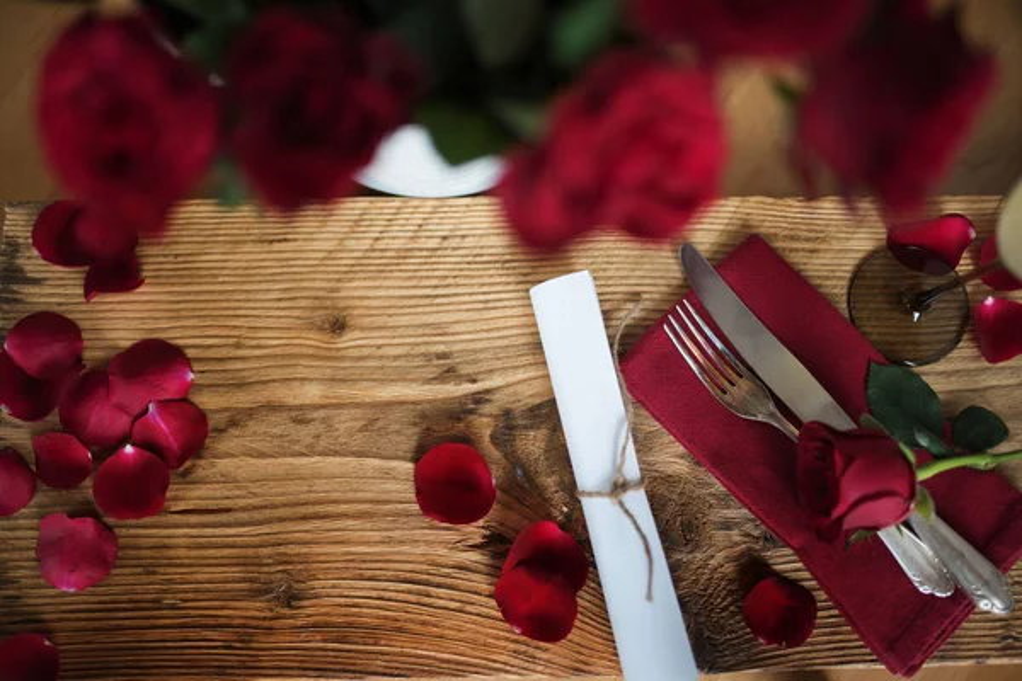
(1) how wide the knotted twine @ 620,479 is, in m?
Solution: For the knotted twine @ 620,479, the width is 0.032 m.
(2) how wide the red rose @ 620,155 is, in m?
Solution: For the red rose @ 620,155, the width is 0.072 m.
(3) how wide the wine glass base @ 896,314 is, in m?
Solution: For the wine glass base @ 896,314, the width is 0.067 m.
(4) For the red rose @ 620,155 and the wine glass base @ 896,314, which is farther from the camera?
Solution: Looking at the red rose @ 620,155 and the wine glass base @ 896,314, the one further back is the wine glass base.
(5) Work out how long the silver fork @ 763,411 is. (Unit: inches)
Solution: Judging from the image, the silver fork @ 763,411 is about 7.9 in long.
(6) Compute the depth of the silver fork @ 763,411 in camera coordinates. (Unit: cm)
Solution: The z-distance from the camera to the silver fork @ 763,411 is 63.2 cm.
